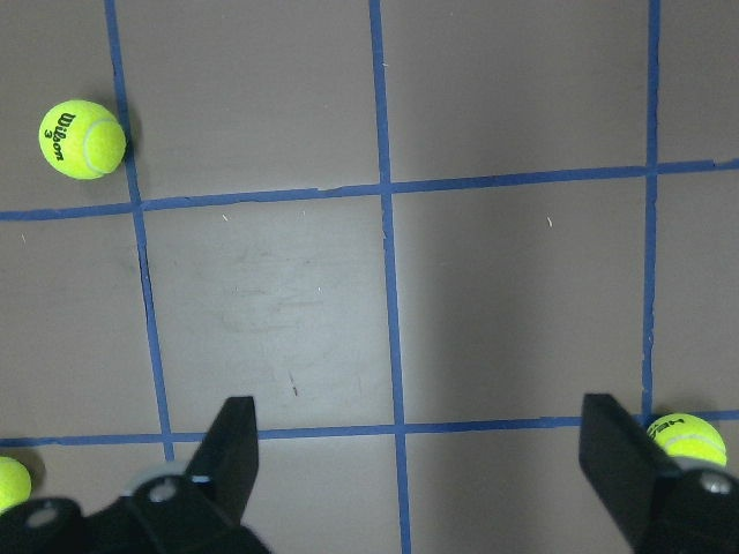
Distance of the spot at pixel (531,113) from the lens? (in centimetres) 48.7 centimetres
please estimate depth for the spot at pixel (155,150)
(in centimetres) 51.1 centimetres
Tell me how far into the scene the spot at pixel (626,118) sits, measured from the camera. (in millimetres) 483 millimetres
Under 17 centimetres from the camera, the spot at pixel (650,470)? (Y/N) Y
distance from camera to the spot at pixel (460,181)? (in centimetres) 49.7 centimetres
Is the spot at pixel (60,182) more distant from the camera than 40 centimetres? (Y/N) Y
